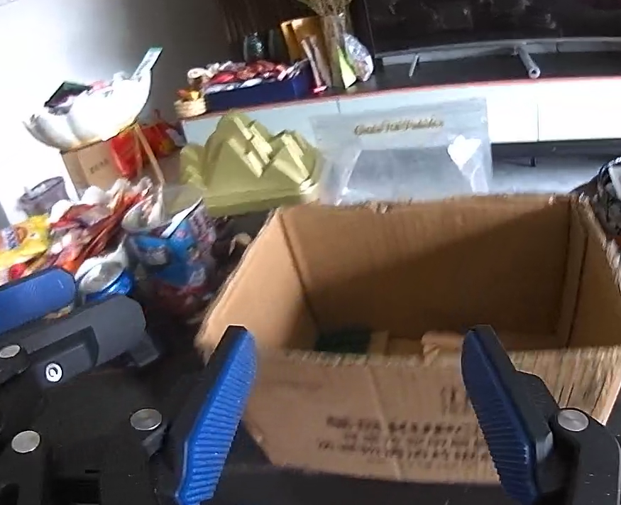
How much distance separates the camera from point (424, 453) (m)? 0.249 m
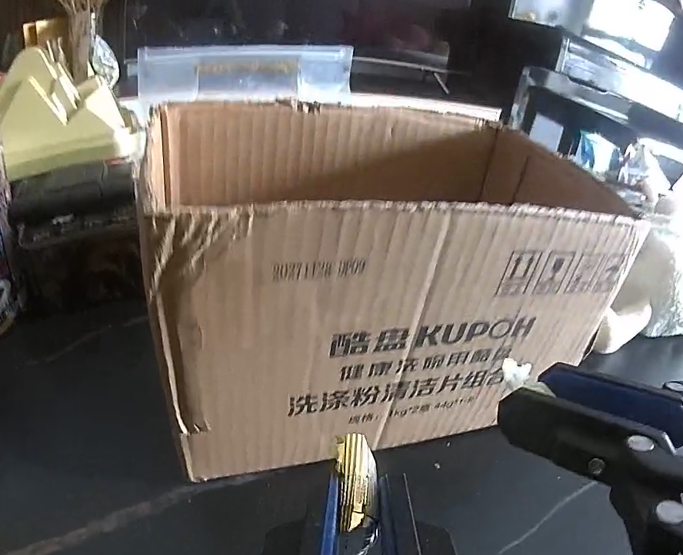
How much distance separates the camera from point (507, 325) (m)? 0.213 m
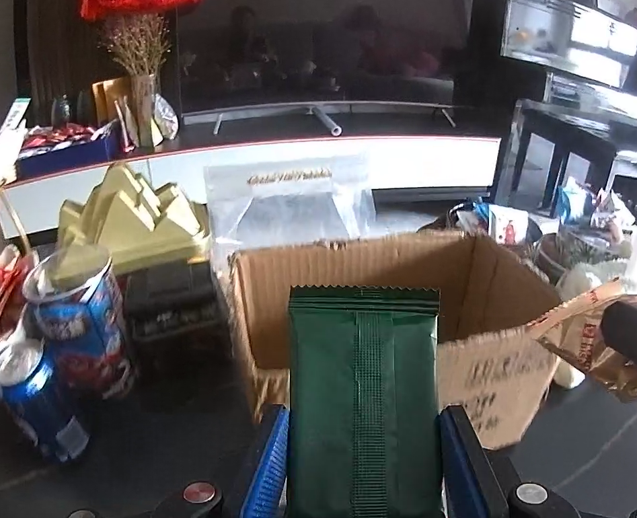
How much distance separates the camera from point (193, 397) (m)? 0.395 m
